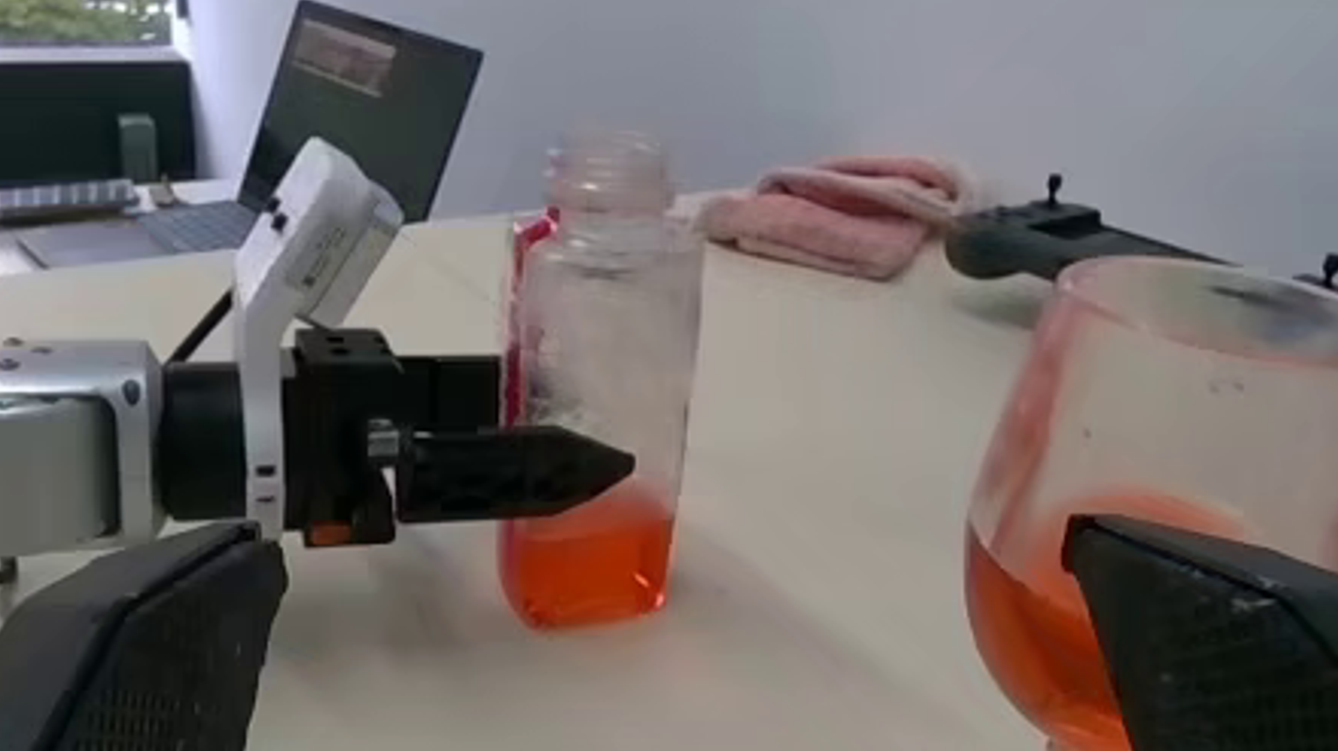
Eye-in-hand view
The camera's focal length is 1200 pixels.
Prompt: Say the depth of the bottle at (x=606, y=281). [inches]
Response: 13.9 inches

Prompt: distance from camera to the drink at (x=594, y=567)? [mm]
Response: 400 millimetres

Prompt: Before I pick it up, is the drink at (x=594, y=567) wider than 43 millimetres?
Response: Yes

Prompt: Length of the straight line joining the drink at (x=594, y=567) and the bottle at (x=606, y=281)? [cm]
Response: 10.1 centimetres

